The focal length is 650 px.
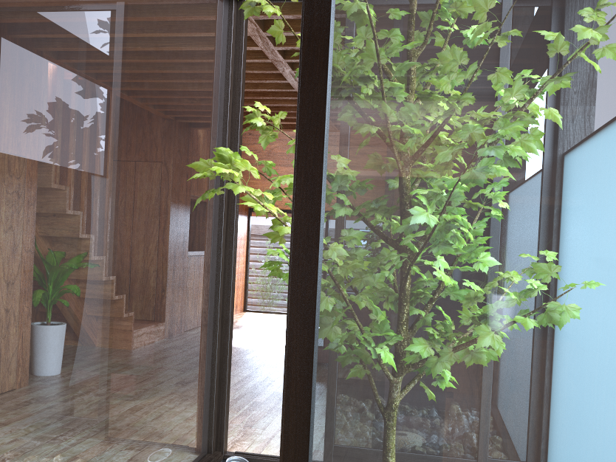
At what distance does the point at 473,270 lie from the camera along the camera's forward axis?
1.05m

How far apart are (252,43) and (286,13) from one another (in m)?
0.66

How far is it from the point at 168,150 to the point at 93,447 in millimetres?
1140

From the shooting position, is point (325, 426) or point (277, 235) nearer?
point (325, 426)

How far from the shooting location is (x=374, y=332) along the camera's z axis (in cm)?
107

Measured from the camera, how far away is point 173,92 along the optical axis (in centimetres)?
260

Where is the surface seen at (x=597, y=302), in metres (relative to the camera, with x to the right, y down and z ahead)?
(0.45, 0.11, 1.01)

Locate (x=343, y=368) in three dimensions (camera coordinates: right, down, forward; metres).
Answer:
(0.06, 0.23, 1.08)

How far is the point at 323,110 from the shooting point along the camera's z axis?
1.08 metres

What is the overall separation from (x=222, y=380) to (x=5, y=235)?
182cm

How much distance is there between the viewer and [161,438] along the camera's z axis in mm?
2622

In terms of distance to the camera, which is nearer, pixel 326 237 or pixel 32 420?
pixel 326 237

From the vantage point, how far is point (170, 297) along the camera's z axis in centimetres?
266

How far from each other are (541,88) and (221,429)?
2.63m

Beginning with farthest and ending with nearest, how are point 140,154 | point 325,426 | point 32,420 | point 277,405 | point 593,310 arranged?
point 277,405 > point 140,154 > point 32,420 > point 325,426 > point 593,310

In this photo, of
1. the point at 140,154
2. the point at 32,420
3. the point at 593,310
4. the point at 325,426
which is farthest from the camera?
the point at 140,154

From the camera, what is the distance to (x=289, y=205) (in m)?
2.27

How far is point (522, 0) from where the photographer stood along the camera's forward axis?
1042 mm

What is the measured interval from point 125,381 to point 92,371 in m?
0.25

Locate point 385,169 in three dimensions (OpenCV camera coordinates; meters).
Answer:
(0.13, -0.10, 1.07)

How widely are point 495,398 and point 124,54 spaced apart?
1696mm

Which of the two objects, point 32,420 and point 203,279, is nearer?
point 32,420

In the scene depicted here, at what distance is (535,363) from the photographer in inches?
40.3
